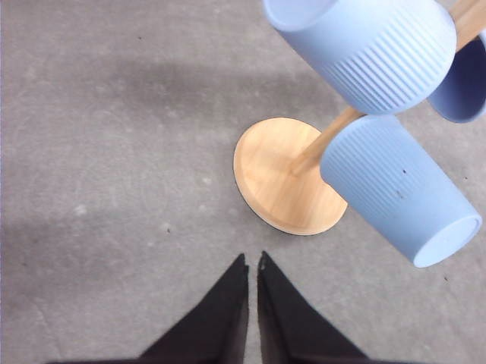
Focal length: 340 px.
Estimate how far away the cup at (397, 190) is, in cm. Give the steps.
Real size ≈ 12.4 cm
Edges: (343, 129), (452, 253)
Size in pixels = √((452 − 343)² + (253 − 129)²) = 165 px
Distance = focal length × real size ÷ size in pixels = 340 × 12.4 ÷ 165 = 25.6 cm
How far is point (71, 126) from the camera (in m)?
0.349
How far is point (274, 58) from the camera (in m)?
0.504
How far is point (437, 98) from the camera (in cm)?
29.7
